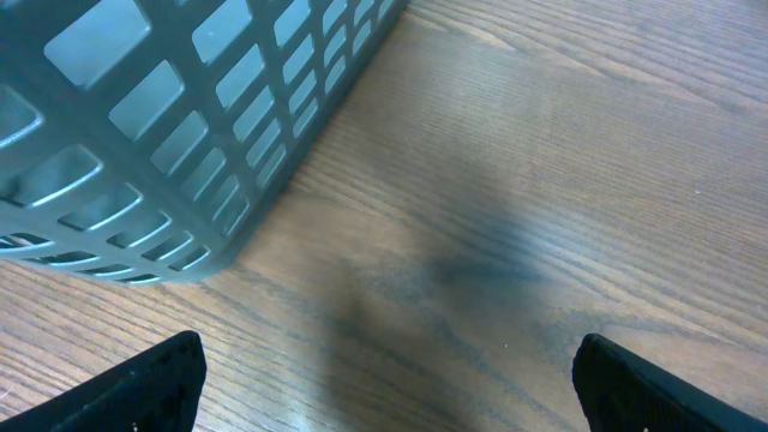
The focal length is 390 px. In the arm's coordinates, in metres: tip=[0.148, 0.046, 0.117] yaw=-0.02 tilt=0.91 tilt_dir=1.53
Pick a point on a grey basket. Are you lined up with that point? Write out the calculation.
Grey basket: pixel (148, 186)
Going straight down, the gripper lands at: (379, 382)
Gap right in the picture: about -0.077 m
Gap up in the picture: about 0.052 m
Picture right, in the arm's axes = (cos(yaw), sin(yaw)) = (cos(-0.02), sin(-0.02)) = (1.000, -0.020)
Picture up, in the arm's axes = (-sin(yaw), cos(yaw)) = (0.020, 1.000)
Move = gap right * picture right + gap up * picture up = -0.077 * (1.000, -0.020) + 0.052 * (0.020, 1.000) = (-0.076, 0.054) m
Target = tip + move = (0.148, 0.046) + (-0.076, 0.054) = (0.072, 0.100) m
Distance to move = sqrt((-0.076)^2 + 0.054^2) = 0.093 m
Lined up (within 0.02 m)? 0.093 >= 0.02, so no
